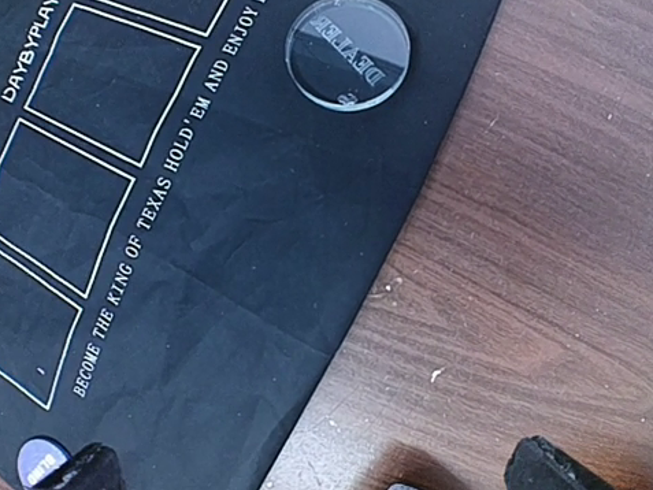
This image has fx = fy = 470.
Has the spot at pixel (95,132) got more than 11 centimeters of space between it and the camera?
yep

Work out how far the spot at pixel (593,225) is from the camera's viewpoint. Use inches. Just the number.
8.3

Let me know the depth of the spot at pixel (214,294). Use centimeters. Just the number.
22.0

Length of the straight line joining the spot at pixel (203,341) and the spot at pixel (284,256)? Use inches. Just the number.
2.3

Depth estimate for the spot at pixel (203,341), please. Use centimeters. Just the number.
22.0

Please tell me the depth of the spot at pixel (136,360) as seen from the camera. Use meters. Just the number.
0.223

